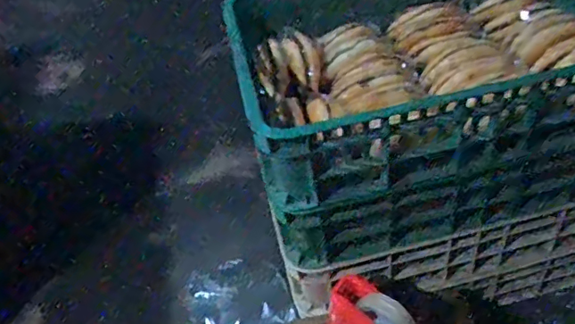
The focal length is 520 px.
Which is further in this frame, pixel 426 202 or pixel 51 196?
pixel 51 196

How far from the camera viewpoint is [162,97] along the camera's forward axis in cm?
100.3

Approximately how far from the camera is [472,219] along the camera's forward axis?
800 millimetres

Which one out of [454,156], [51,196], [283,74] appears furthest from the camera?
[51,196]

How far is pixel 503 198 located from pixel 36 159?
0.861m

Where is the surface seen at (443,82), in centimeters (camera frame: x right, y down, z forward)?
(24.3, -12.4, 80.2)

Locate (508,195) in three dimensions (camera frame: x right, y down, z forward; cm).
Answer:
(33.9, 5.2, 78.2)

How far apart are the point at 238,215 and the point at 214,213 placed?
50 mm

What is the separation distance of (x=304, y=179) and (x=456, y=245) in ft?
1.015

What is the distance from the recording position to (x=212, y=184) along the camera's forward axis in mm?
1071

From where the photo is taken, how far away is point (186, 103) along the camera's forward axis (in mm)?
999

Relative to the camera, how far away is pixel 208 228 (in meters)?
1.106

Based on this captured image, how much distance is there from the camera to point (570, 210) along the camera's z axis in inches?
32.14

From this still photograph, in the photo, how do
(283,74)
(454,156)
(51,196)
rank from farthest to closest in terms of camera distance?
1. (51,196)
2. (283,74)
3. (454,156)

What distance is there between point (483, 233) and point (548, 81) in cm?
27.8

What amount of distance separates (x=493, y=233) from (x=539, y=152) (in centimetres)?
15.8

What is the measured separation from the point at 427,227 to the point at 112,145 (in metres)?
0.632

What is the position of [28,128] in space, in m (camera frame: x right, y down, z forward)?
(-0.489, -0.063, 1.034)

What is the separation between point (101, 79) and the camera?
1003mm

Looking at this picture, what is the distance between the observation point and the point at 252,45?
2.799 ft

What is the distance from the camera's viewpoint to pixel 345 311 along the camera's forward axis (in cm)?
75.7

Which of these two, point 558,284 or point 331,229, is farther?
point 558,284

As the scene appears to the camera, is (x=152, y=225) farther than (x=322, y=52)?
Yes
